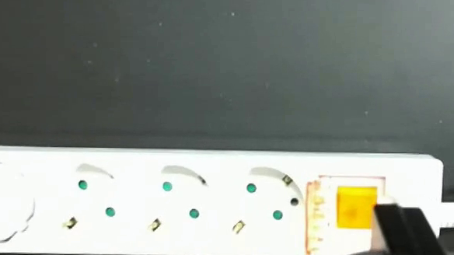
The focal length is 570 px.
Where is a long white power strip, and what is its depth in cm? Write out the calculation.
Location: (186, 203)
Endpoints: (118, 254), (119, 149)
Apparent span = √((119 - 118)² + (254 - 149)²) = 105 px
Real span ≈ 5.2 cm
Depth = focal length · real span / apparent span = 570 · 5.2 / 105 = 28.2 cm
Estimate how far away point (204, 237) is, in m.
0.283
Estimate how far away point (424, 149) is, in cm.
30.6
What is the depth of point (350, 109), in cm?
30.3
